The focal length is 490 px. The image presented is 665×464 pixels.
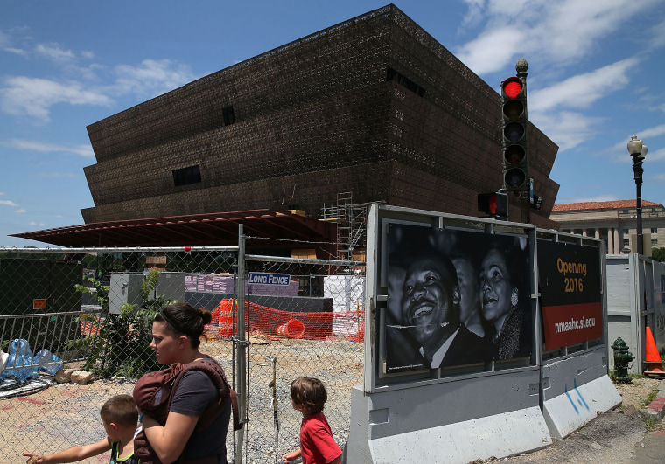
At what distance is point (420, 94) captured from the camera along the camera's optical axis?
35250 mm

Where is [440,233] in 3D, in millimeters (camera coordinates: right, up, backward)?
(1117, -18, -5059)

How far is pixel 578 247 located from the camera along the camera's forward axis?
7785 millimetres

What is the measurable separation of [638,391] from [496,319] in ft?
17.8

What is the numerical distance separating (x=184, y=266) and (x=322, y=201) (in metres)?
10.2

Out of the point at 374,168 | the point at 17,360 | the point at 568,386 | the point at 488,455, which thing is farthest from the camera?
the point at 374,168

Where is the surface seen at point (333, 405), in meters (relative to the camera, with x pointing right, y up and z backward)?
(0.02, -2.71, -7.66)

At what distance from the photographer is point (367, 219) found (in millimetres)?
4434

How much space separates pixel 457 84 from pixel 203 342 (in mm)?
32573

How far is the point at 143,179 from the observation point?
50.5 m

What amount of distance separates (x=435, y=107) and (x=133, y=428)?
34.7m

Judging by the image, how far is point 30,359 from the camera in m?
8.75

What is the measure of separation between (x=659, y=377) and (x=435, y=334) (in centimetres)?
820

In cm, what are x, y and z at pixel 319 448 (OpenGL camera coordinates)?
(-9, -149, -337)

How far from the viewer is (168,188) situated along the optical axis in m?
47.8

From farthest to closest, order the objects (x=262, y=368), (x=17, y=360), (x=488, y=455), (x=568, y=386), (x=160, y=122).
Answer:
1. (x=160, y=122)
2. (x=262, y=368)
3. (x=17, y=360)
4. (x=568, y=386)
5. (x=488, y=455)

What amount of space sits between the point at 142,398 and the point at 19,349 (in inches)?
297

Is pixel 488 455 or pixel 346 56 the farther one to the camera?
pixel 346 56

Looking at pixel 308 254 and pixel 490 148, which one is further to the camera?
pixel 490 148

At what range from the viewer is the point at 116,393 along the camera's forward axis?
8.34 metres

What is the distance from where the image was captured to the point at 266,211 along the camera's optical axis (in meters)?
31.0

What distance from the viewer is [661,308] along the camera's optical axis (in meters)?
14.0

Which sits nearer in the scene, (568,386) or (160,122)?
(568,386)
